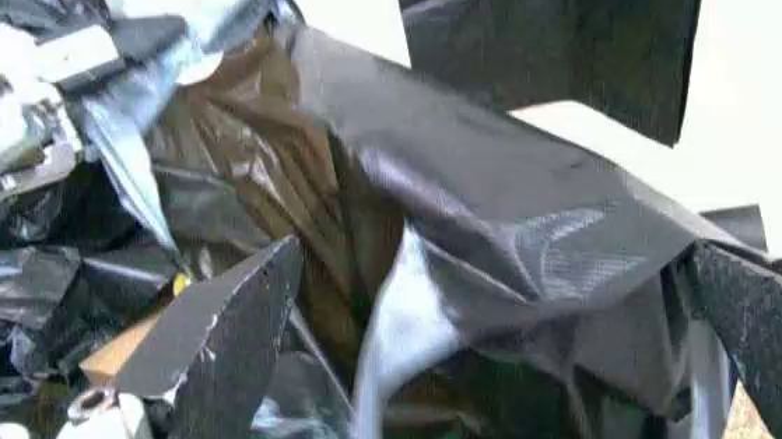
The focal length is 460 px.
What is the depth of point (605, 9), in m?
0.424
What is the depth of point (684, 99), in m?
0.400
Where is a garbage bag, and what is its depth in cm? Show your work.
Pixel: (533, 4)
Edge pixels: (404, 24), (695, 24)
Apparent size = 695 - 404 = 291 px
Real size ≈ 26.3 cm
Depth = focal length · real size / apparent size = 460 · 26.3 / 291 = 41.6 cm
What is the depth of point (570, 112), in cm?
51.0
